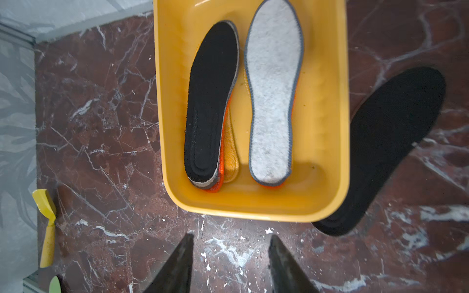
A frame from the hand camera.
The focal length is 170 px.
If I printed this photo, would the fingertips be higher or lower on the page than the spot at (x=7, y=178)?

lower

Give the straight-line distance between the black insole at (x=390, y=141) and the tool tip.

approximately 24.8cm

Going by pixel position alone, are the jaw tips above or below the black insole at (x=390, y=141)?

below

